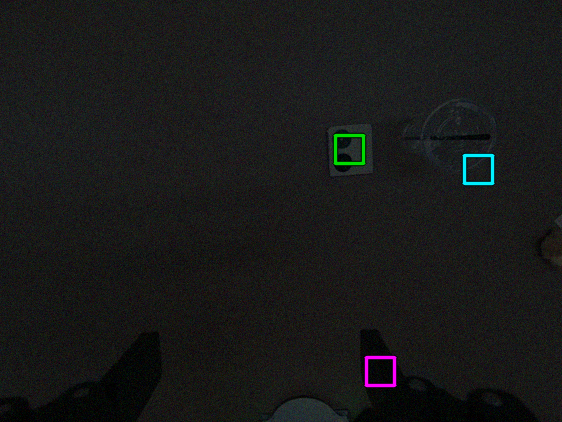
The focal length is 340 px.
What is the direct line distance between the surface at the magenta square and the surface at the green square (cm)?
50.0 cm
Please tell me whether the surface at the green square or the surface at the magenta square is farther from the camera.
the surface at the green square
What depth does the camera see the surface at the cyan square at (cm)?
58.5 cm
